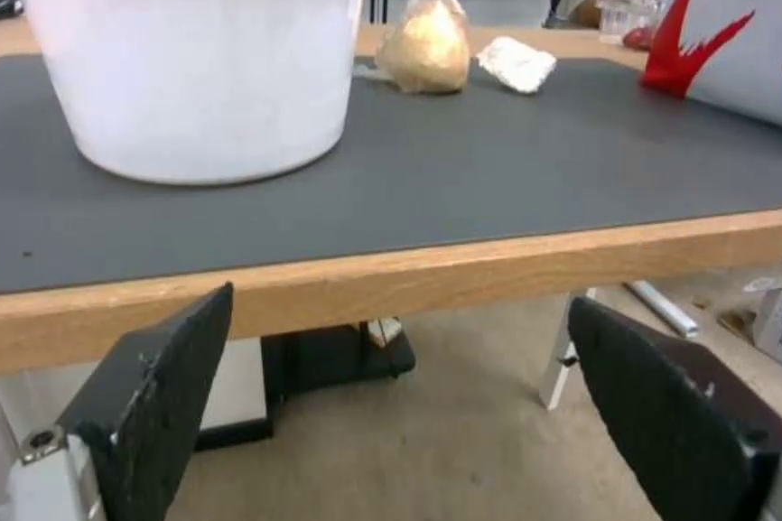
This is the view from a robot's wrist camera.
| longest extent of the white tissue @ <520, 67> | 7.0 centimetres |
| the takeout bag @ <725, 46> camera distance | 43.5 centimetres |
